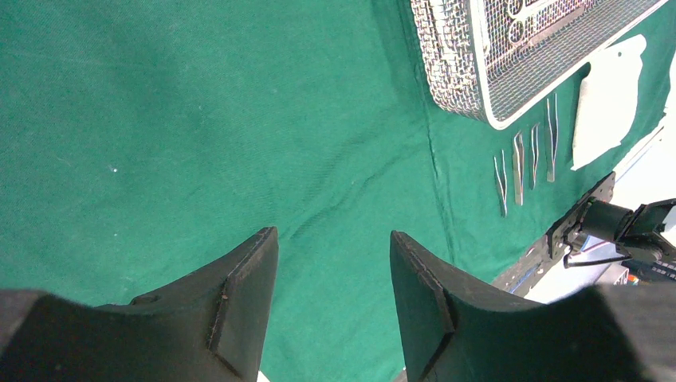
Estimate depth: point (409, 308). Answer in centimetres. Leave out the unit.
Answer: 10.6
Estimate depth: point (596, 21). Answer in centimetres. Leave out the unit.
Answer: 39.1
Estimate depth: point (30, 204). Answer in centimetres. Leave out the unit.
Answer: 19.0
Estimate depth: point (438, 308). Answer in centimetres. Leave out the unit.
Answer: 7.5
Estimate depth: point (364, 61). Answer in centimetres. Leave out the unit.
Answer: 27.6
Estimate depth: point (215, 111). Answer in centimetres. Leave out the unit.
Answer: 22.7
